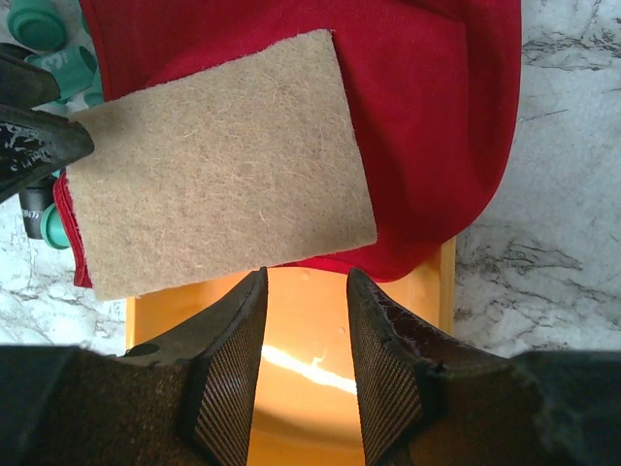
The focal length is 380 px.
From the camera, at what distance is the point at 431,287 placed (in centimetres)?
17.7

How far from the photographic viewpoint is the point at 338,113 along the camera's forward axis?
16.9cm

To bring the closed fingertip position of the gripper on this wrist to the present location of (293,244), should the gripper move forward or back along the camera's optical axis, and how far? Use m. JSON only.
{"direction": "forward", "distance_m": 0.027}

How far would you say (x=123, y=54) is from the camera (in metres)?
0.23

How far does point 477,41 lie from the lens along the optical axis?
186 millimetres

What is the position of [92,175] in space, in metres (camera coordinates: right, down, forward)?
(-0.112, -0.031, 0.193)

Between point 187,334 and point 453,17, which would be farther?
point 453,17

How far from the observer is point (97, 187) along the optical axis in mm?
192

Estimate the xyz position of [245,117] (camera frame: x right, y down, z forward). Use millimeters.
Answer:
(-32, -55, 177)

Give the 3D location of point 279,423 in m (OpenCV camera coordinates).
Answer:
(-0.022, 0.124, 0.250)

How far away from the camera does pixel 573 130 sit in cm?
20.6

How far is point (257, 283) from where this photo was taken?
0.412ft

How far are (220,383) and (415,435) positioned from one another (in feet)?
0.12

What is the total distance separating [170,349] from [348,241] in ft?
0.35

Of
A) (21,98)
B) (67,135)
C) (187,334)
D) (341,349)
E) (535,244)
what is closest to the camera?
(187,334)

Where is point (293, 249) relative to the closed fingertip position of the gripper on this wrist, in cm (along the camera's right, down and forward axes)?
(-0.3, -1.1, 2.7)

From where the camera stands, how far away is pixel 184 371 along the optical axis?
0.05m

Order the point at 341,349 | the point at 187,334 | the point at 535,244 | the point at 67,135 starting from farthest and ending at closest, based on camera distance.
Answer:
the point at 341,349 > the point at 535,244 > the point at 67,135 > the point at 187,334

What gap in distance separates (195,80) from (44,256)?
0.22 m

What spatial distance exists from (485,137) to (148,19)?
0.683 ft

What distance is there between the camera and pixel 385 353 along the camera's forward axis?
0.07 m

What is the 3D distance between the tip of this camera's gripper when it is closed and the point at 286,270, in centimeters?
9.8

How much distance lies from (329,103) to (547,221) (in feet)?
0.46

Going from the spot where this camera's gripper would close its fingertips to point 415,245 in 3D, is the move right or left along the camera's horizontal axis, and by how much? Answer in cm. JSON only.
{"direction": "right", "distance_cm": 5.2}

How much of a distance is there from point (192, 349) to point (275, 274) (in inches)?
6.84

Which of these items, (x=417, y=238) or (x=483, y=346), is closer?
(x=417, y=238)
